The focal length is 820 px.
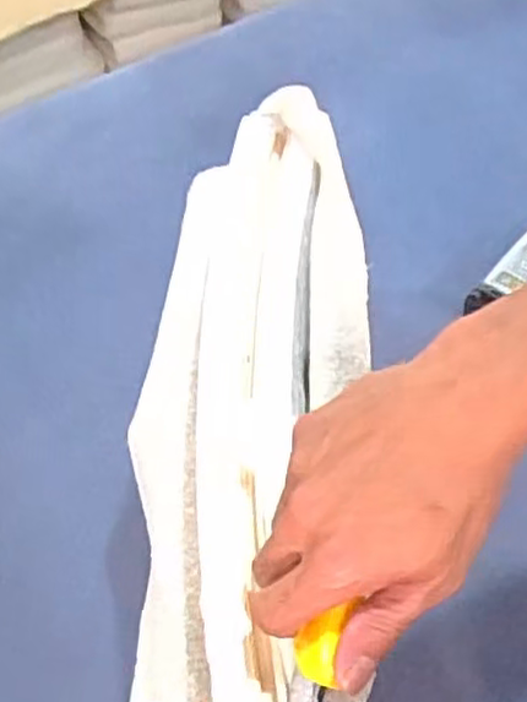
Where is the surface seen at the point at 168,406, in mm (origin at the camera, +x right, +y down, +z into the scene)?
(-56, 35, 485)

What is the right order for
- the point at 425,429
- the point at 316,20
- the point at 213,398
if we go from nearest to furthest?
the point at 425,429, the point at 213,398, the point at 316,20

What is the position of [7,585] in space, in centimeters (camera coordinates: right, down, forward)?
(-19.6, 18.0, 60.6)

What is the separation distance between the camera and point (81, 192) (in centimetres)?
77.9

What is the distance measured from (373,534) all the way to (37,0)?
1.066m

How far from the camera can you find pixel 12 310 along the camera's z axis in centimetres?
71.7

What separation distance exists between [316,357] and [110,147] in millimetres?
459

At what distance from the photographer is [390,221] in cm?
74.7

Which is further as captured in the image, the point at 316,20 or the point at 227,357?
the point at 316,20

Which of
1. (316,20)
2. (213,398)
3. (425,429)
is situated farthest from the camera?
(316,20)

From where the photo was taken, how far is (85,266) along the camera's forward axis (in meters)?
0.744

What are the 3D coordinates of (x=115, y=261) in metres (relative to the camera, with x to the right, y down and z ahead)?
(-0.131, -0.073, 0.751)

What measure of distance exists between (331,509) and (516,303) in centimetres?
10.6

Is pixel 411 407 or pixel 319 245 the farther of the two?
pixel 319 245

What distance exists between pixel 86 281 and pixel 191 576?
386mm

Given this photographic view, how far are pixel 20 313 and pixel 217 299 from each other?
28.4 cm

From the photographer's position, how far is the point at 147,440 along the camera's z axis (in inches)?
19.06

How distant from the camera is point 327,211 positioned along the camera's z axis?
487mm

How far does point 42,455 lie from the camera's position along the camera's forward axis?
673 mm

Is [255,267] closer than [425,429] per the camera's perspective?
No

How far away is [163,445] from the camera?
46.9 centimetres

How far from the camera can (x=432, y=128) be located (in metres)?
0.860

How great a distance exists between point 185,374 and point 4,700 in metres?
0.276
